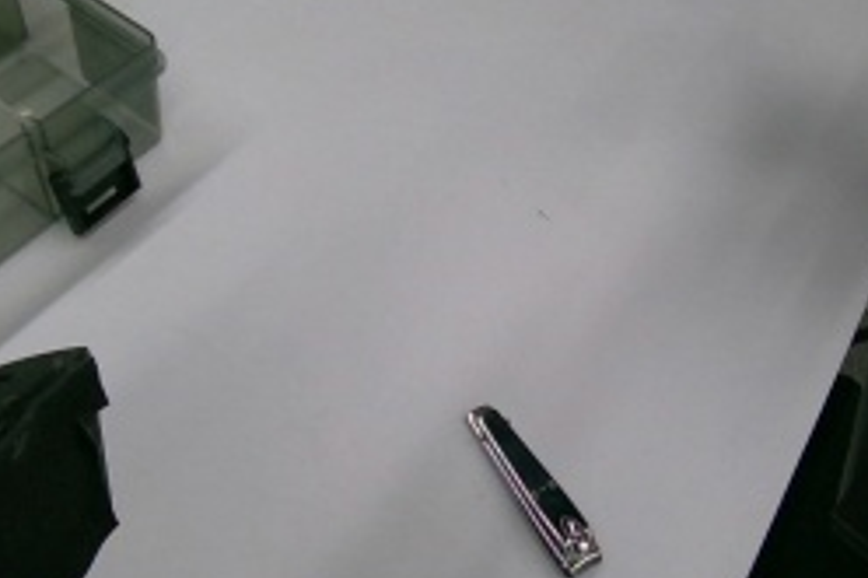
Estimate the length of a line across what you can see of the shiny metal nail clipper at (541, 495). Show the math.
Real size ≈ 5.6 cm
Edge pixels: (485, 408), (587, 567)
Apparent size = √((587 - 485)² + (567 - 408)²) = 189 px
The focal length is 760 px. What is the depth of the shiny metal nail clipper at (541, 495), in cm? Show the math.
Distance = focal length · real size / apparent size = 760 · 5.6 / 189 = 22.5 cm
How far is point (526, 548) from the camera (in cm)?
22.3
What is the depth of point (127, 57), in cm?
22.2
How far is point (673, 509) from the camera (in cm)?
23.9
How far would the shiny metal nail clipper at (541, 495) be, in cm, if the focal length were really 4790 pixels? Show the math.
Distance = focal length · real size / apparent size = 4790 · 5.6 / 189 = 141.9 cm
